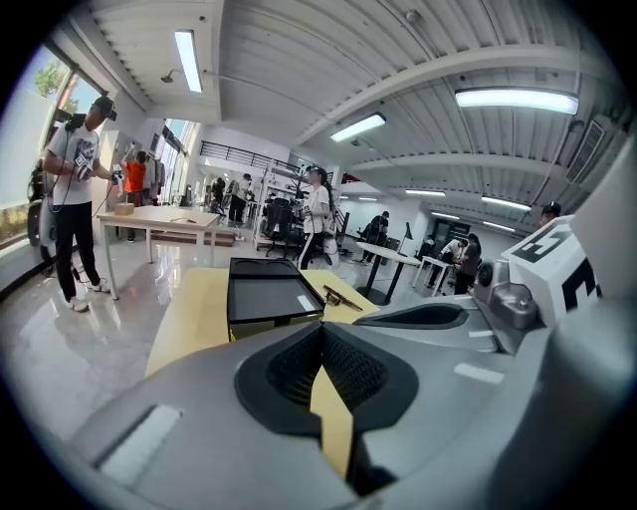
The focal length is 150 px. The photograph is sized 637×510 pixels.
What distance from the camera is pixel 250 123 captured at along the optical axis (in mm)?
12406

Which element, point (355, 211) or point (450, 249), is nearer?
point (450, 249)

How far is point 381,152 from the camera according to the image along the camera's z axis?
15.295 meters

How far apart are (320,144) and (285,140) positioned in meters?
4.373

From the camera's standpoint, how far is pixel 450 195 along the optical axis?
18297 mm

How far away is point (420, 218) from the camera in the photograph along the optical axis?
951.99 inches

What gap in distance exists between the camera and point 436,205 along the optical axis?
2438.9cm

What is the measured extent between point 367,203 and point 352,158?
9.423 metres

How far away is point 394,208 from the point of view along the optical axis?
24.560 metres

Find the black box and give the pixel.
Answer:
(267, 294)

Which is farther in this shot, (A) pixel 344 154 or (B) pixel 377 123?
(A) pixel 344 154

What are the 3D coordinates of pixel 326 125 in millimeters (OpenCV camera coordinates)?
(157, -11789, 11522)

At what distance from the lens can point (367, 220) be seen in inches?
1019.84

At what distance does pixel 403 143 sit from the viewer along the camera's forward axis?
40.795 feet

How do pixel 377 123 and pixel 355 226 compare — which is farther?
pixel 355 226

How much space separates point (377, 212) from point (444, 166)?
13.274m

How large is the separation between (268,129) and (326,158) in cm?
852.6

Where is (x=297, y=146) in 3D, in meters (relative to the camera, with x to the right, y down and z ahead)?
(-3.522, -13.131, 16.418)
